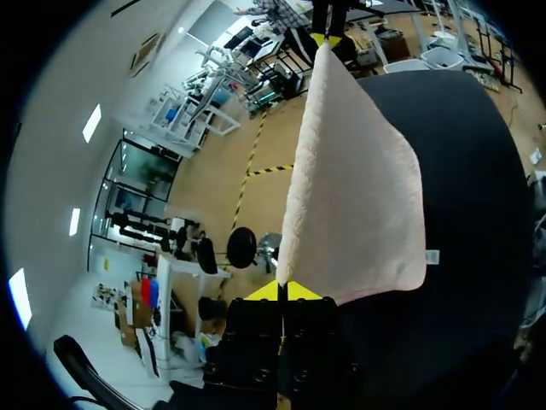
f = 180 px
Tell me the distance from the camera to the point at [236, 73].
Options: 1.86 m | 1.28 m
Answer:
1.86 m
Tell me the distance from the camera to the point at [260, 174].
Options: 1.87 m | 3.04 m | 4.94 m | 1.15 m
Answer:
1.87 m
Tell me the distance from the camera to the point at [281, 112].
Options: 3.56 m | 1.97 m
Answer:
1.97 m
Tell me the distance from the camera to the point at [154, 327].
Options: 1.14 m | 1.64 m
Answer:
1.14 m
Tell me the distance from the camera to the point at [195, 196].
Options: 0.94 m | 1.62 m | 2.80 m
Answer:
2.80 m
